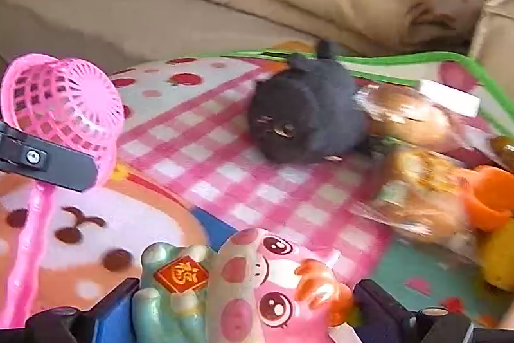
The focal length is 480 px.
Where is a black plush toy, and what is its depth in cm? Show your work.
Position in the image: (306, 116)
Edges: (252, 138), (356, 86)
Span in pixels = √((356 − 252)² + (138 − 86)²) = 116 px
Physical span ≈ 7.9 cm
Depth = focal length × physical span ÷ span in pixels = 480 × 7.9 ÷ 116 = 32.7 cm
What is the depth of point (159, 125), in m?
0.35
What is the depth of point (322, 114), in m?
0.30
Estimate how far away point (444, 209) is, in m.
0.27
